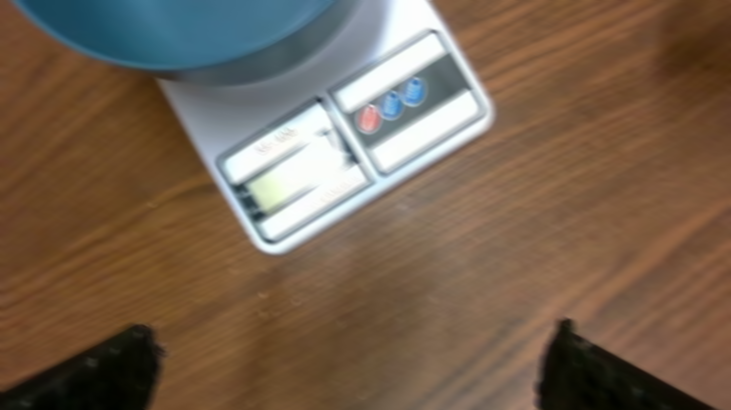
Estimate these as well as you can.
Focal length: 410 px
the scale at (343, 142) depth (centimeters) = 22
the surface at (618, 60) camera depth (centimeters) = 24
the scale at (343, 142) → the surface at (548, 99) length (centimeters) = 12
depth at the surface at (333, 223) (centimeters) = 23
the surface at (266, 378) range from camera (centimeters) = 23
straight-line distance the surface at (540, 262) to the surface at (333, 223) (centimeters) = 12
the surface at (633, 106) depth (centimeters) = 24
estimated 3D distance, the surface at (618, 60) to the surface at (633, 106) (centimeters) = 3
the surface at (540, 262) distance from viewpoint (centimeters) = 23
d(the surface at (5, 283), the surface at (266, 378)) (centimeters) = 17
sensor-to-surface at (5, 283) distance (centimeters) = 24
